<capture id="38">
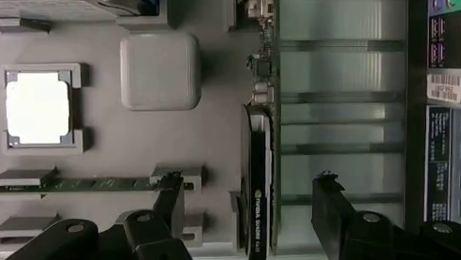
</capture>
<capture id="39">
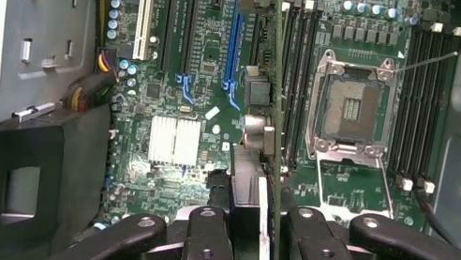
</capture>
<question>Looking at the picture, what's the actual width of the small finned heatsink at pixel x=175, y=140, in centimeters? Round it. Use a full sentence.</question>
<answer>A grasp on the small finned heatsink at pixel x=175, y=140 requires a jaw opening of about 5 centimetres.</answer>
